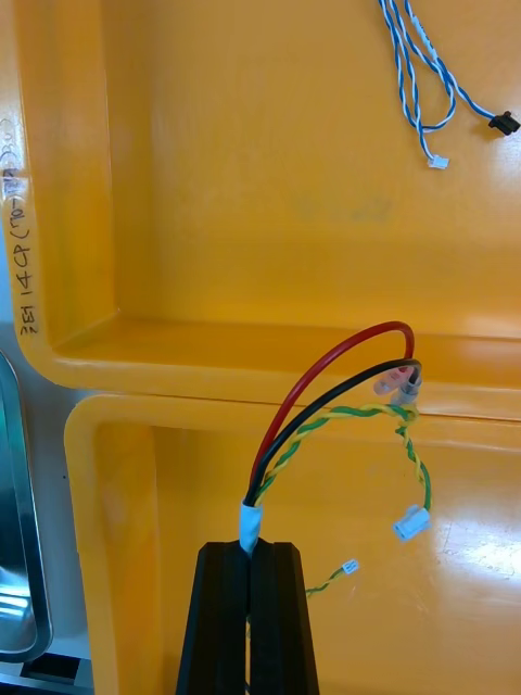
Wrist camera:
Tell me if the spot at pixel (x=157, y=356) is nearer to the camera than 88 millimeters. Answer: No.
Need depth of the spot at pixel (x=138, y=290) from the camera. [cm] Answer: About 25.0 centimeters.
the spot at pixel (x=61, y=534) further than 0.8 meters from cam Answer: No.
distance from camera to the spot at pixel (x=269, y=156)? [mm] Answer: About 221 millimeters.
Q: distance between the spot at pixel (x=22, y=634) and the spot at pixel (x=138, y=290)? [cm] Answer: About 28.2 centimeters.
